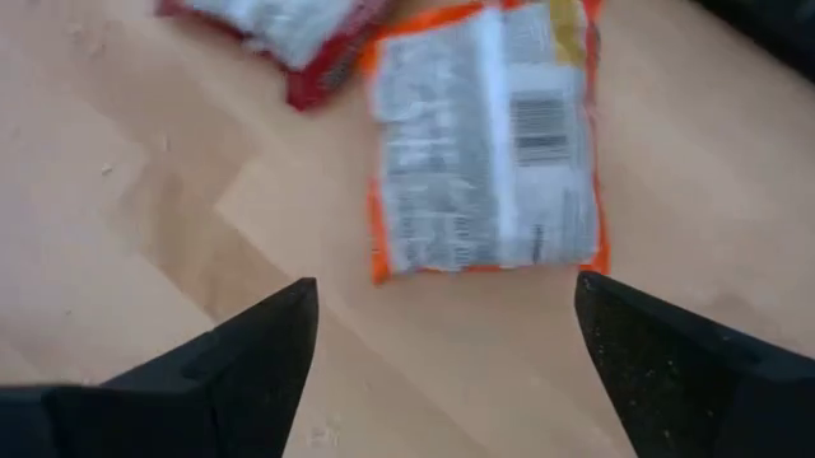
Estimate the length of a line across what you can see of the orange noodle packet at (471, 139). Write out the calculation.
Actual span ≈ 9.3 cm
Edges: (381, 143), (590, 134)
Span in the image = √((590 - 381)² + (143 - 134)²) = 209 px
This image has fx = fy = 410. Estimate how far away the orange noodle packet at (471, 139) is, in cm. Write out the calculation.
Distance = focal length · actual span / span in the image = 410 · 9.3 / 209 = 18.2 cm
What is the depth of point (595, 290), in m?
0.096
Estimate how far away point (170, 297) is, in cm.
23.4
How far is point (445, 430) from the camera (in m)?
0.219
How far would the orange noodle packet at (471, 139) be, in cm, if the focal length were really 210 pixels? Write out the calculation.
Distance = focal length · actual span / span in the image = 210 · 9.3 / 209 = 9.3 cm
